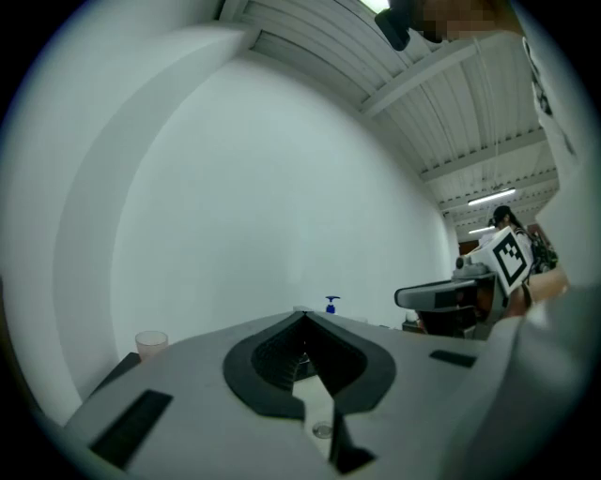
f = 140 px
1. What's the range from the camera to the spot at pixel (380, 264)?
roughly 77.2 cm
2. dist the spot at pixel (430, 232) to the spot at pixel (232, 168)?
roughly 234.2 cm
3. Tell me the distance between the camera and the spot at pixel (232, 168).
roughly 43.5 cm
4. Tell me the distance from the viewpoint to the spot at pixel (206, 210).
roughly 37.5 cm
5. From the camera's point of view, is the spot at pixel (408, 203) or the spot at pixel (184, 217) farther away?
the spot at pixel (408, 203)
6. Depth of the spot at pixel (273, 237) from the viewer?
roughly 47.3 cm
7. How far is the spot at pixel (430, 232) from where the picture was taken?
roughly 157.5 cm
